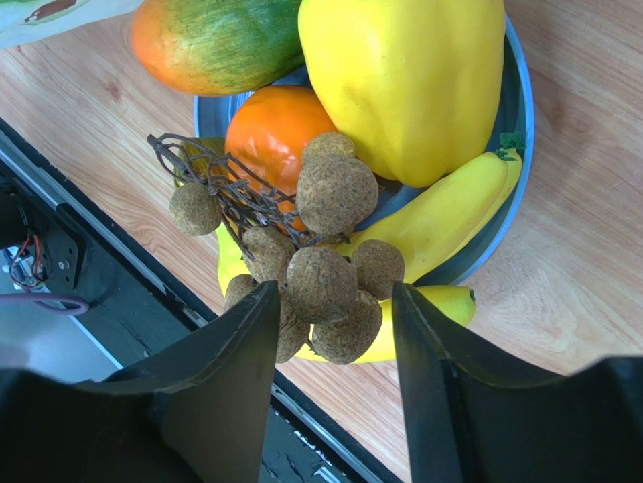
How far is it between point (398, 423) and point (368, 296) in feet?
0.619

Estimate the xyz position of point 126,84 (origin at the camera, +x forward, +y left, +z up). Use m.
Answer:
(0.342, 0.153, 0.123)

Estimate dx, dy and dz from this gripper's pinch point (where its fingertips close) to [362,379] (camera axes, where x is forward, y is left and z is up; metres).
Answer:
(0.158, -0.025, -0.082)

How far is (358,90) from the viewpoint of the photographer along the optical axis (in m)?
0.165

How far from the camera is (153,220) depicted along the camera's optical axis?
0.376m

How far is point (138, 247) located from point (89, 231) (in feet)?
0.233

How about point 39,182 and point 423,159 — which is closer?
point 423,159

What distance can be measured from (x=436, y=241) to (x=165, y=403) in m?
0.131

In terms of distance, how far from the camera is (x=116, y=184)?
0.387m

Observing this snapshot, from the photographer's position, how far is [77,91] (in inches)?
14.82

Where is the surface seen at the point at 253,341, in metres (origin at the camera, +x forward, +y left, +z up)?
(0.100, 0.015, -0.023)

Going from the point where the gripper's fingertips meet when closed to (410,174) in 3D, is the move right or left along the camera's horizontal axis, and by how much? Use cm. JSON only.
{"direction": "right", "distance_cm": 3.3}

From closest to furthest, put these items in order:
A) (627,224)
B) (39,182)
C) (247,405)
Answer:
1. (247,405)
2. (627,224)
3. (39,182)

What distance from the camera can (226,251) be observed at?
25.8cm

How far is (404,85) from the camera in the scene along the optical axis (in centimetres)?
15.1

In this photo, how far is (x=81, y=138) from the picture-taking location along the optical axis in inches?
15.49

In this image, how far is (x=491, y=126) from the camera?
0.181 meters

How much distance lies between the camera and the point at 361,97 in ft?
0.546

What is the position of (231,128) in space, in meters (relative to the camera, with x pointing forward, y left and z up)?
(0.227, 0.047, 0.059)

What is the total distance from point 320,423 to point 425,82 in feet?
0.943

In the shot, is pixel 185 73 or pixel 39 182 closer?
pixel 185 73

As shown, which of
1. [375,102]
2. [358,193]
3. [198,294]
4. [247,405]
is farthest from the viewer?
[198,294]

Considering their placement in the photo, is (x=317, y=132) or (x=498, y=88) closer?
(x=498, y=88)

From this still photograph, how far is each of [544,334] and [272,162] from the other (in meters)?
0.172

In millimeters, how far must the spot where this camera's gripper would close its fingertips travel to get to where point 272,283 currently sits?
22

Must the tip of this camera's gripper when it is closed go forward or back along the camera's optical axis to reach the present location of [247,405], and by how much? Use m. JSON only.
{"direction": "back", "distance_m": 0.058}

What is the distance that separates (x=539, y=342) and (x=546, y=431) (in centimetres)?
22.0
